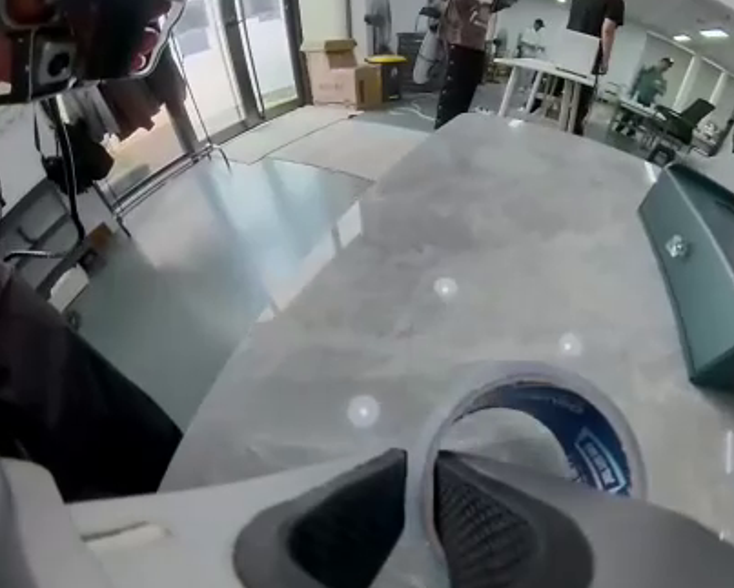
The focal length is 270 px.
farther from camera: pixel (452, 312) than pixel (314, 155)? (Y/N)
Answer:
N
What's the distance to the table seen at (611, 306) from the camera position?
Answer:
21.2 cm
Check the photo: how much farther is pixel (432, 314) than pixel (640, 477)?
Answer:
17.1 cm
